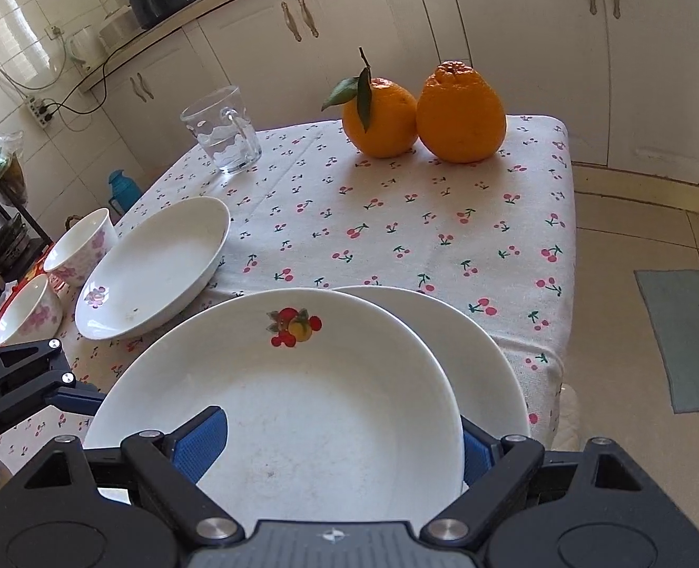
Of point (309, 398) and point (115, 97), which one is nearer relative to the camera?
point (309, 398)

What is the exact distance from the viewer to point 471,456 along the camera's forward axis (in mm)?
105

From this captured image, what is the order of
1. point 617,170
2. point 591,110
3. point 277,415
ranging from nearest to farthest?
point 277,415, point 591,110, point 617,170

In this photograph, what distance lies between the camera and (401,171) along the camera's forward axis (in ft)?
1.16

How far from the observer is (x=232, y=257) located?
337 mm

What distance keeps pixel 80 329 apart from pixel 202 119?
0.27 meters

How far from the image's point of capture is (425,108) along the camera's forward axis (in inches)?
12.13

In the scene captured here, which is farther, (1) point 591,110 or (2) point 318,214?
(1) point 591,110

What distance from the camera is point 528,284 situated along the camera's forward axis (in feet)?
0.74

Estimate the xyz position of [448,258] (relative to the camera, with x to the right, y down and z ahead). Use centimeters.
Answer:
(6.7, -1.8, 26.1)

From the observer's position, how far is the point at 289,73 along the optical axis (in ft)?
3.73

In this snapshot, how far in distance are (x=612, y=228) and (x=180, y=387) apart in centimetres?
111.2

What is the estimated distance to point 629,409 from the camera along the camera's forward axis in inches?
23.66

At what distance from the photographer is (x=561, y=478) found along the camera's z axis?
7.8cm

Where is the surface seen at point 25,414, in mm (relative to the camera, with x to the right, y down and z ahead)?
(-176, 65, 149)

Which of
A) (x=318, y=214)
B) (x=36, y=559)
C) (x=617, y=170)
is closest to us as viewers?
(x=36, y=559)

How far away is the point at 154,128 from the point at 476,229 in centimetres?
175.2

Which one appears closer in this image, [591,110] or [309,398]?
[309,398]

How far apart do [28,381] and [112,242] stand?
284 mm

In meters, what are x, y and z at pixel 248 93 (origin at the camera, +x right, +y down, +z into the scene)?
(-0.350, -0.687, 1.255)

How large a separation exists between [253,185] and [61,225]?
1.61 metres

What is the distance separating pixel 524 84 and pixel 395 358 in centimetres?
102.7

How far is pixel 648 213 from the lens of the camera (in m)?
0.89
